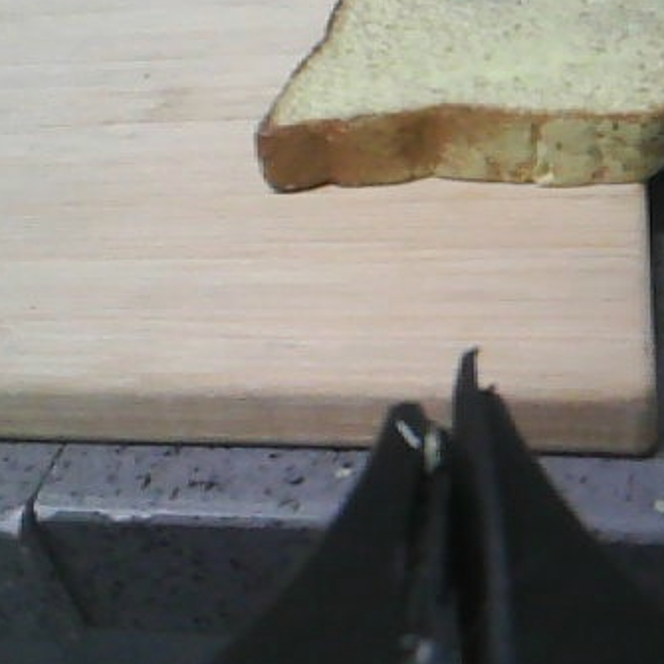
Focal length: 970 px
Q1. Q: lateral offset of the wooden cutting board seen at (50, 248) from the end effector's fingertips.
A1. Close to 9.7 centimetres left.

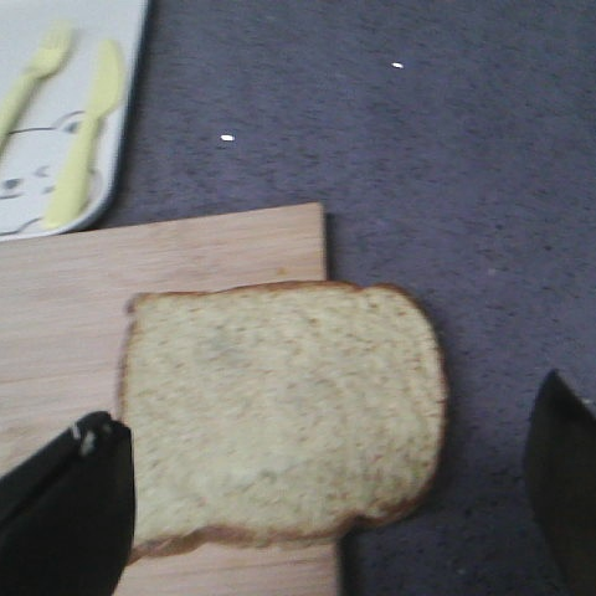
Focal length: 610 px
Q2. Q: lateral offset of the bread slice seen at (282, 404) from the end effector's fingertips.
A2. Close to 1.7 centimetres left.

